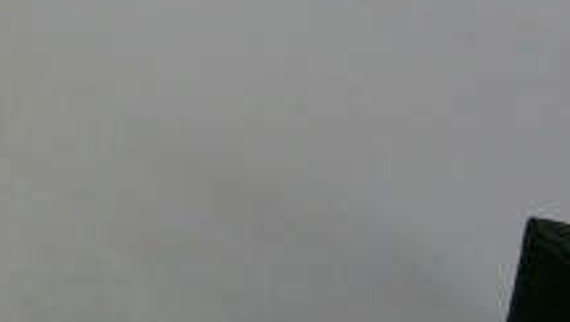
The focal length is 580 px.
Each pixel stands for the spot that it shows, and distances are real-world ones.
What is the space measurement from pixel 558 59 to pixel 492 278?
13.1 centimetres

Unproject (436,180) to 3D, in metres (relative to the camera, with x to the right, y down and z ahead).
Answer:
(0.048, 0.007, 0.198)

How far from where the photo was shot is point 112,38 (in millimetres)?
206

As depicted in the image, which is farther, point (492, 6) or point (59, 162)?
point (492, 6)

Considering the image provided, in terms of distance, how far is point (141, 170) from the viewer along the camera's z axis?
0.552 ft

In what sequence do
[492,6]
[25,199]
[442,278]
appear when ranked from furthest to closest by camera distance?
[492,6]
[442,278]
[25,199]

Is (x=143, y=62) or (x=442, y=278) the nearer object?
(x=442, y=278)

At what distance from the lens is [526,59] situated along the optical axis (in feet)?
0.858

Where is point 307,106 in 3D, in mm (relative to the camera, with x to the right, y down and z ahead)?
(7, -19, 207)

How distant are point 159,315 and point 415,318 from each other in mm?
69

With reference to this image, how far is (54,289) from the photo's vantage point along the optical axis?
0.136 metres

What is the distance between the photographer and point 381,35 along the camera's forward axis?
0.248 m

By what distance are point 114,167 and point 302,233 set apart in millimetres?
59

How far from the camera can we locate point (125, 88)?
190 mm

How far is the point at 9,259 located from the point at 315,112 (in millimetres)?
114

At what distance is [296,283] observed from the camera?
157 millimetres

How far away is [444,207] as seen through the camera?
0.191 meters

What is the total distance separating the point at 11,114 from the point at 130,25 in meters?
0.063

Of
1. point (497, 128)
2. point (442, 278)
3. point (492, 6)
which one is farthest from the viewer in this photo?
point (492, 6)

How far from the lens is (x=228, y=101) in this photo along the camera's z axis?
0.650 ft

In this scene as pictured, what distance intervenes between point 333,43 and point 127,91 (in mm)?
88

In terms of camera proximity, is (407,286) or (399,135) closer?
(407,286)

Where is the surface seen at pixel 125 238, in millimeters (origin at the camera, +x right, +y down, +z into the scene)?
(-43, 21, 151)
